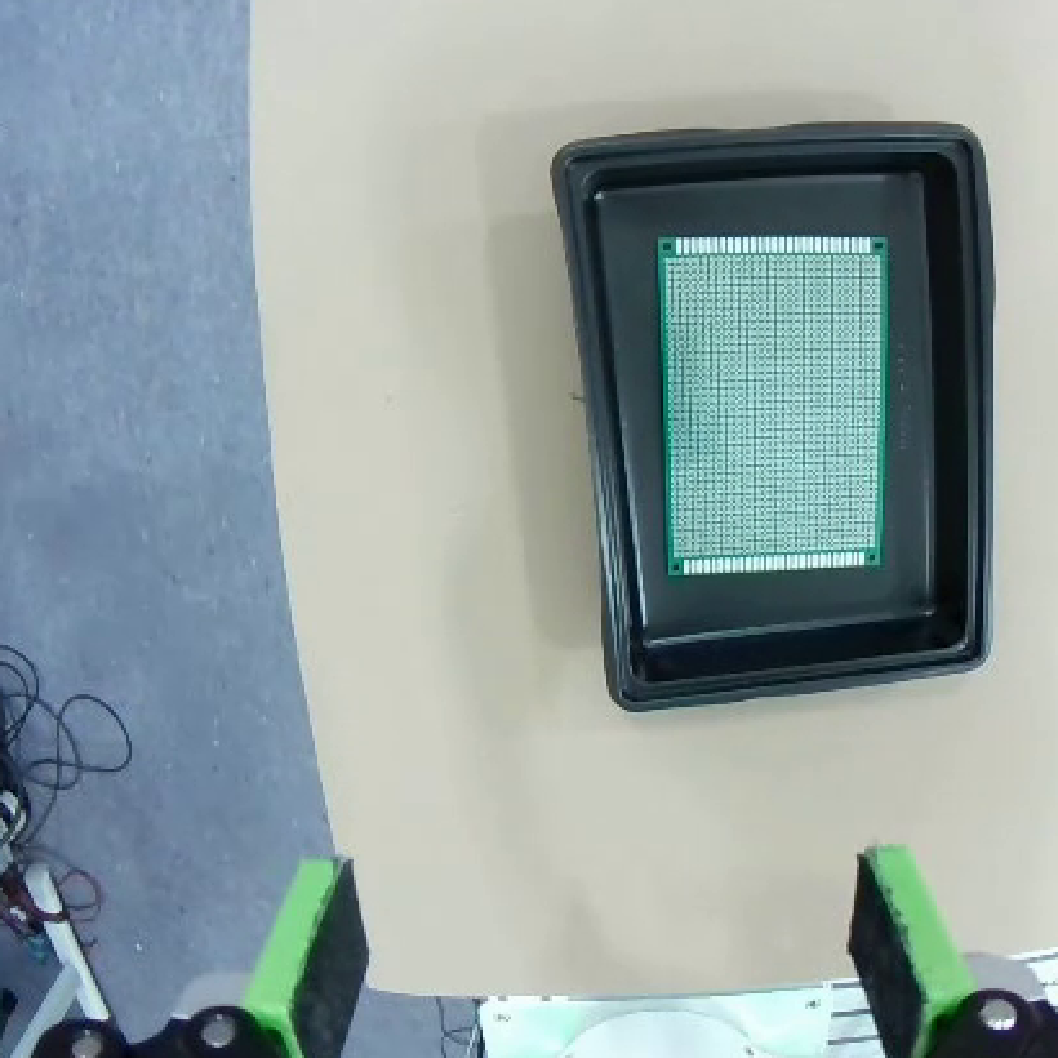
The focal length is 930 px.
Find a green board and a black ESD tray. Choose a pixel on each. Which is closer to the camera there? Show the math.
Green board: pixel (775, 318), depth: about 30.5 cm
Black ESD tray: pixel (713, 638), depth: about 34.1 cm
Compare the depths: 30.5 < 34.1
Closer: green board
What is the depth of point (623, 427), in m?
0.32
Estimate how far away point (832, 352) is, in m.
0.31
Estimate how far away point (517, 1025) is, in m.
0.58
